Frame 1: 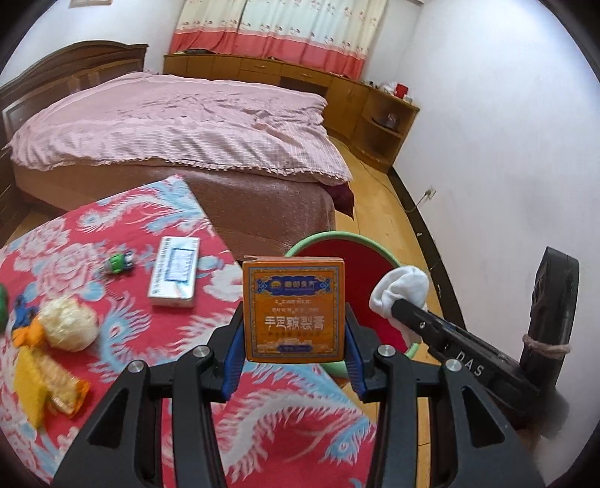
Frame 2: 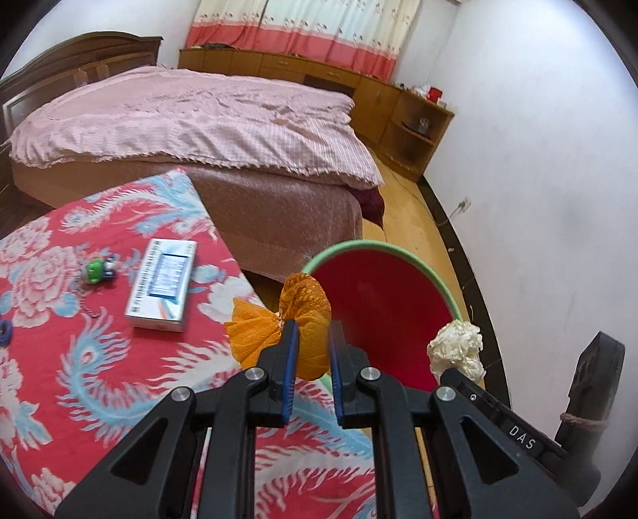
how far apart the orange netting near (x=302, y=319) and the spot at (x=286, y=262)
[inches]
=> Straight line: 22.8 inches.
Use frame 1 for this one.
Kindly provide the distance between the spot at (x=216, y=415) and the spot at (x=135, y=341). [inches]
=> Just about 4.3 inches.
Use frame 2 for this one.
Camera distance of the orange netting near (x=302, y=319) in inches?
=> 4.7 inches from the camera.
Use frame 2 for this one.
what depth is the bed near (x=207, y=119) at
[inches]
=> Roughly 23.7 inches from the viewpoint.
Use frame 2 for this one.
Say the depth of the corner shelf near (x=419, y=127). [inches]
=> Roughly 77.3 inches.
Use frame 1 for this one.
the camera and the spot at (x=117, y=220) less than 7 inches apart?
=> no
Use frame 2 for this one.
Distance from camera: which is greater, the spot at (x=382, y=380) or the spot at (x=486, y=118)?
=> My answer is the spot at (x=486, y=118).
